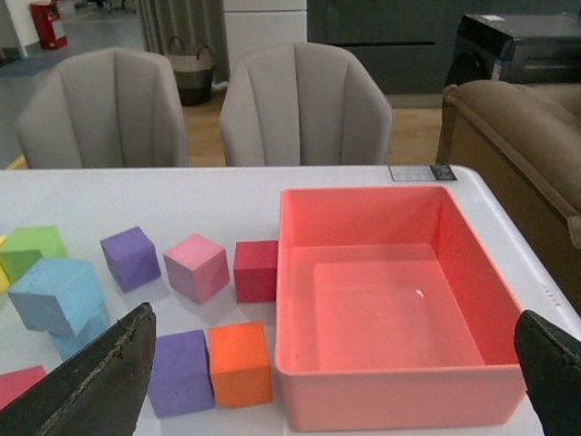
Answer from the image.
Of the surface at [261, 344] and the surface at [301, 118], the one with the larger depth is the surface at [301, 118].
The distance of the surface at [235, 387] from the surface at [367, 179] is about 0.55 m.
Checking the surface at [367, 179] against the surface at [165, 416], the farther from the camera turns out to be the surface at [367, 179].
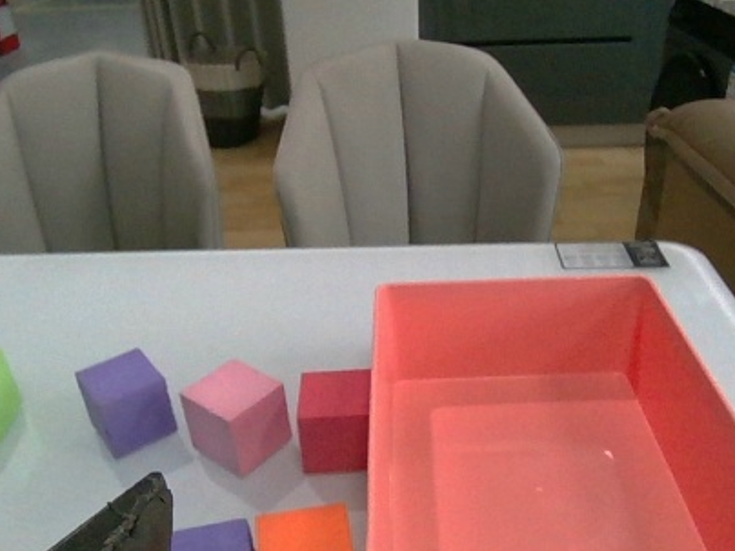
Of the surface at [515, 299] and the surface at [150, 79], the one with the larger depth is the surface at [150, 79].
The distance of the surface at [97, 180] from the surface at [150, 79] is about 0.21 m.
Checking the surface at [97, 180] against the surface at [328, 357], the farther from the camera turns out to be the surface at [97, 180].
